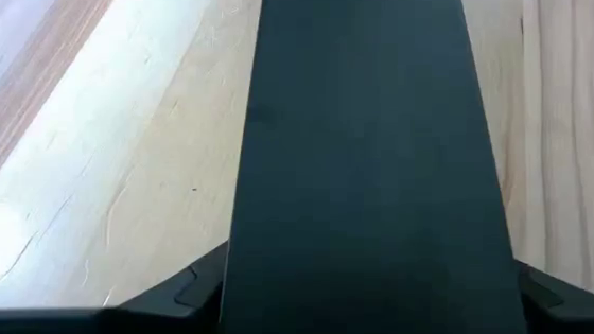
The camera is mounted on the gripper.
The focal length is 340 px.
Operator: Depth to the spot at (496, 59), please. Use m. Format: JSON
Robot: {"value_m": 0.138}
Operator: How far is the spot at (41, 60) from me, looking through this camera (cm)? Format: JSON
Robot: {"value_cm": 16.4}
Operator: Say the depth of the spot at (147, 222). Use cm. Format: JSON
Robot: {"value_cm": 13.3}
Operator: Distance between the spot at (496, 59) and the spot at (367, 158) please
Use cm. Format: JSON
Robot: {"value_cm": 10.2}
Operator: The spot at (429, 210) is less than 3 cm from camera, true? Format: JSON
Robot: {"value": false}
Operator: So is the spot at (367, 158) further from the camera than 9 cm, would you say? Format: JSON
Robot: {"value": false}
